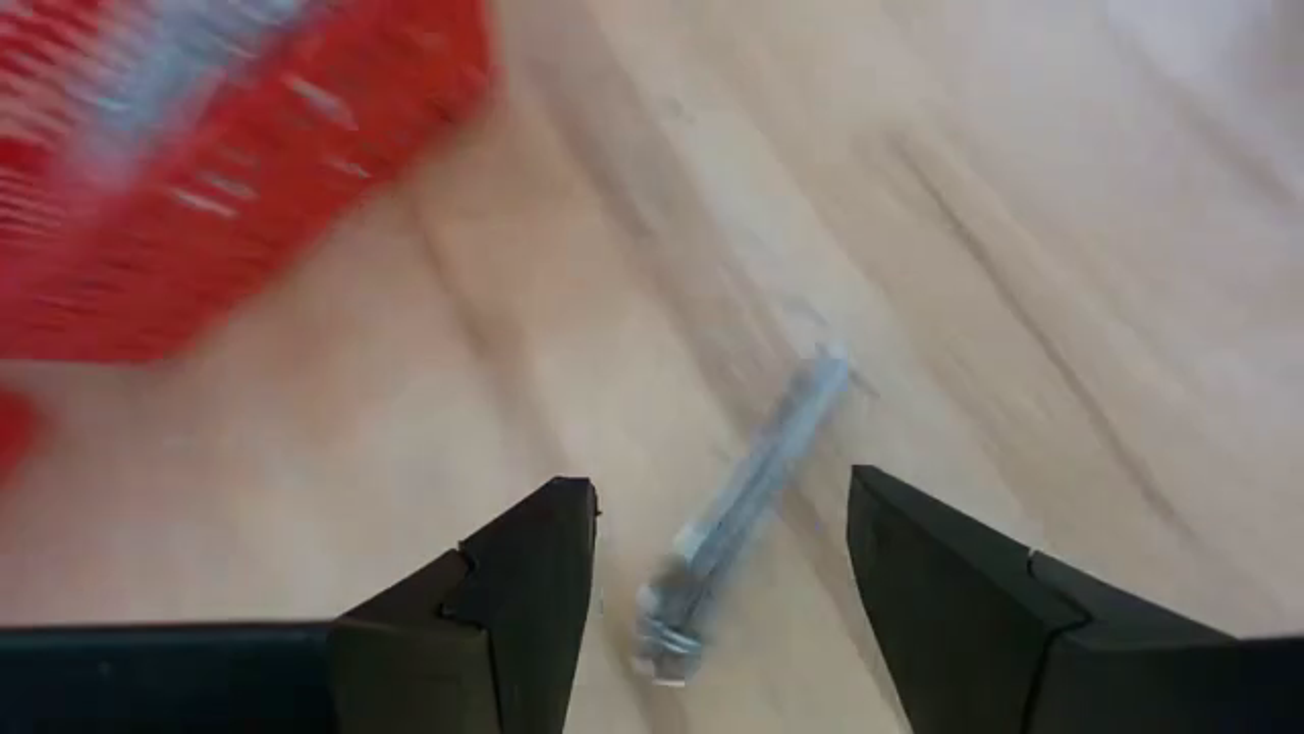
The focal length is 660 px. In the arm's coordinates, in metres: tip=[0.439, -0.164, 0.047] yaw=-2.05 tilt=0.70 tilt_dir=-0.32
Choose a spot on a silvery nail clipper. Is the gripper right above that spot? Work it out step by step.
Silvery nail clipper: pixel (744, 500)
Spot straight below the gripper: (727, 518)
Gap right in the image ≈ 0.004 m
Gap up in the image ≈ 0.004 m
Image right, in the arm's axes = (cos(yaw), sin(yaw)) = (cos(-2.05), sin(-2.05)) = (-0.461, -0.887)
Image up, in the arm's axes = (-sin(yaw), cos(yaw)) = (0.887, -0.461)
Move = gap right * image right + gap up * image up = 0.004 * (-0.461, -0.887) + 0.004 * (0.887, -0.461) = (0.002, -0.005) m
Target = tip + move = (0.439, -0.164) + (0.002, -0.005) = (0.441, -0.169) m
Length of the move = sqrt(0.002^2 + (-0.005)^2) = 0.005 m
Lined up (within 0.02 m)? 0.005 < 0.02, so yes
